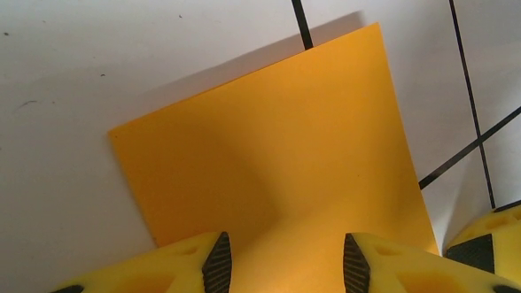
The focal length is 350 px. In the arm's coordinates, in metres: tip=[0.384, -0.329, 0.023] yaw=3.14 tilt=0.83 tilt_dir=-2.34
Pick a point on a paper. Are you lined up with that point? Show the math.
Paper: pixel (276, 146)
Where the gripper would land if lowered straight down: (263, 239)
Gap right in the image: about 0.004 m
Gap up in the image: about 0.027 m
Image right, in the arm's axes = (cos(yaw), sin(yaw)) = (cos(3.14), sin(3.14)) = (-1.000, 0.002)
Image up, in the arm's axes = (-sin(yaw), cos(yaw)) = (-0.002, -1.000)
Move = gap right * image right + gap up * image up = 0.004 * (-1.000, 0.002) + 0.027 * (-0.002, -1.000) = (-0.004, -0.027) m
New position = tip + move = (0.384, -0.329) + (-0.004, -0.027) = (0.380, -0.356) m
Distance to move = sqrt((-0.004)^2 + (-0.027)^2) = 0.027 m
Lined up (within 0.02 m)? 0.027 >= 0.02, so no
